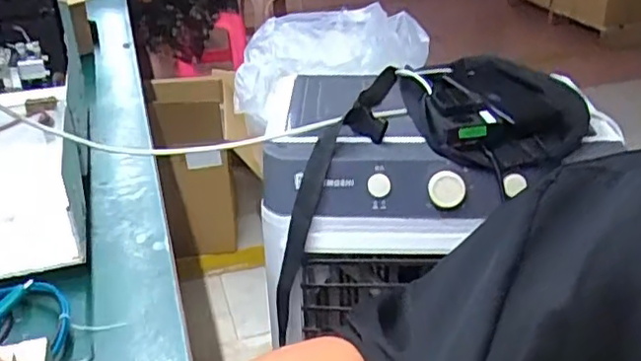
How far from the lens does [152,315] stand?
2.284 feet

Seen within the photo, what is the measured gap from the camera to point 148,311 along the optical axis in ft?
2.294

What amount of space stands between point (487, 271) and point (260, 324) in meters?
1.439

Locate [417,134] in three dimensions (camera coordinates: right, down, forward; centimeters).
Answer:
(11.6, -5.5, 75.7)

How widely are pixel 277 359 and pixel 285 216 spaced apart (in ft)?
1.233

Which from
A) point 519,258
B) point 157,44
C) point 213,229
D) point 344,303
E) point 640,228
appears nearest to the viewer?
point 640,228

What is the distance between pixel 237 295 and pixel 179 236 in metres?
0.248

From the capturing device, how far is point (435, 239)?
0.725 meters

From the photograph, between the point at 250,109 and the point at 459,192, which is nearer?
the point at 459,192

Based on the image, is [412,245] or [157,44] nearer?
[412,245]

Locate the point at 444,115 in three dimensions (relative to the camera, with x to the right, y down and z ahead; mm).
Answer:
(135, -71, 694)

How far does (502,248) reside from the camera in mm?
341

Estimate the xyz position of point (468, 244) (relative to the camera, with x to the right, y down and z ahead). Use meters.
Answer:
(0.086, 0.037, 0.370)

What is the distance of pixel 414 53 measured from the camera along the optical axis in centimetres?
160.0

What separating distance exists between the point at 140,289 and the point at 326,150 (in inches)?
10.55

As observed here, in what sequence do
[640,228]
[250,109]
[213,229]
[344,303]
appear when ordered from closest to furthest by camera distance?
[640,228]
[344,303]
[250,109]
[213,229]

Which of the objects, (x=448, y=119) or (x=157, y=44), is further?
(x=157, y=44)

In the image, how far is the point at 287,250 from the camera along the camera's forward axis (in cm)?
72.9

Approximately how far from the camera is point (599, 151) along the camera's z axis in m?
0.717

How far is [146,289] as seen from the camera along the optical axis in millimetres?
730

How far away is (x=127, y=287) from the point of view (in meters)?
0.729

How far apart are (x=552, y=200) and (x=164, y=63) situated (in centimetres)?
256.6

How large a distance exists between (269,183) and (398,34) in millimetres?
1059
